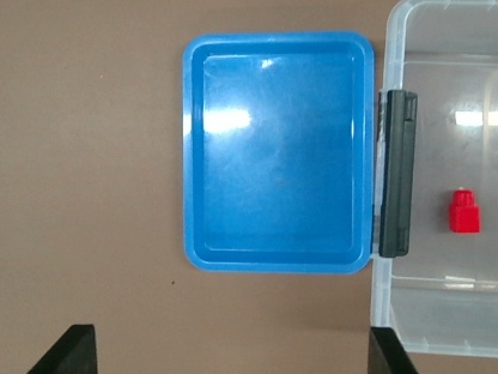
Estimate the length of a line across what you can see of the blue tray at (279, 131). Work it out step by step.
Physical span ≈ 32.8 cm
Opposite edges: (278, 34), (278, 271)
Span in the image = 271 - 34 = 237 px
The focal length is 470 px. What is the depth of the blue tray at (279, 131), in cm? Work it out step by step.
Distance from the camera = focal length * physical span / span in the image = 470 * 32.8 / 237 = 65.0 cm
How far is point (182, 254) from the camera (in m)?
0.687
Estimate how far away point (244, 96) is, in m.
0.668
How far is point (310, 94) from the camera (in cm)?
66.1
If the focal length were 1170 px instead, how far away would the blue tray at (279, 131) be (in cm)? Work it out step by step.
Distance from the camera = focal length * physical span / span in the image = 1170 * 32.8 / 237 = 161.9 cm
